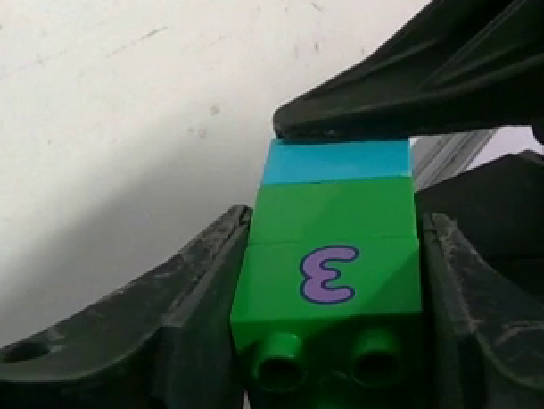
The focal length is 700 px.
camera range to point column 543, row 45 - 15.7 cm
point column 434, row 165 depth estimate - 53.3 cm
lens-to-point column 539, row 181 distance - 18.4 cm
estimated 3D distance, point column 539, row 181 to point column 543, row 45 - 4.3 cm
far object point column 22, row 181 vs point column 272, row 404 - Point column 22, row 181
